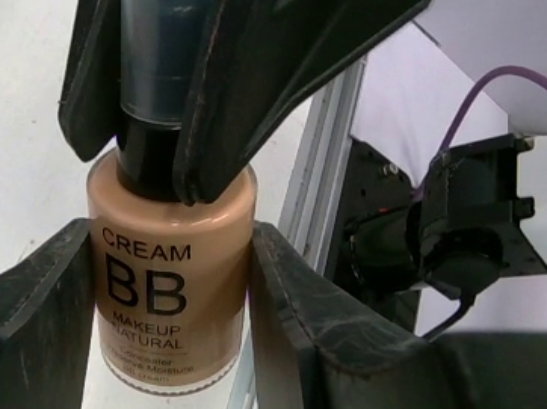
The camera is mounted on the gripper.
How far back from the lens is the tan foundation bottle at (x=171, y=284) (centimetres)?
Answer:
approximately 12.2cm
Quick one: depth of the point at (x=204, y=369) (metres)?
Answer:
approximately 0.139m
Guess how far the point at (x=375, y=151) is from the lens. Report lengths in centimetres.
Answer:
approximately 53.3cm
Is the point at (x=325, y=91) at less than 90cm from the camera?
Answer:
yes
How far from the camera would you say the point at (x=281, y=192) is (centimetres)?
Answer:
approximately 45.6cm
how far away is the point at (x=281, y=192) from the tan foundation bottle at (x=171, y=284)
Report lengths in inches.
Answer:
approximately 13.2in
